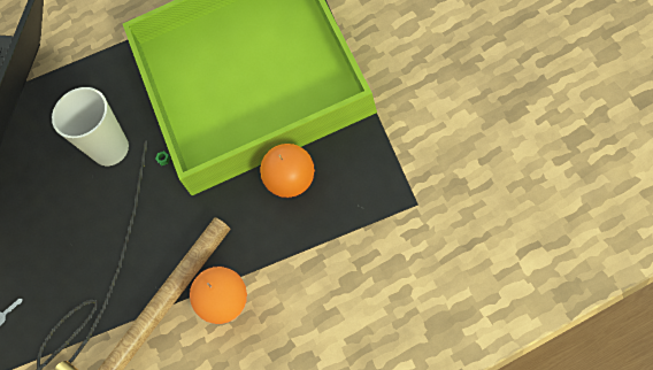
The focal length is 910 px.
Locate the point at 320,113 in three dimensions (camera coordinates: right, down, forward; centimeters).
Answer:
(-0.8, -9.2, 116.4)

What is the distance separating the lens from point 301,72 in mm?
1253

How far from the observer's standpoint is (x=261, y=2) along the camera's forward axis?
1.32 m

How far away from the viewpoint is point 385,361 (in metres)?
1.06

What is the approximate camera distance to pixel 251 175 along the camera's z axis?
1.20 meters

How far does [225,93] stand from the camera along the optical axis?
1262 millimetres

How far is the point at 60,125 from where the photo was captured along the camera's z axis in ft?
3.89

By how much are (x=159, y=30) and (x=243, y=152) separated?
272 mm

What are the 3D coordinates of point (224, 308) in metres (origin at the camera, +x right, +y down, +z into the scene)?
(-0.120, 0.146, 1.071)

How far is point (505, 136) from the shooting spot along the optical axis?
115.9 centimetres

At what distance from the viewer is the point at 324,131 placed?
119.7cm

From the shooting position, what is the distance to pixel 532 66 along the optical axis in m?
1.20

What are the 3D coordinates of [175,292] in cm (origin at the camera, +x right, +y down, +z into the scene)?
(-18.8, 13.3, 112.6)
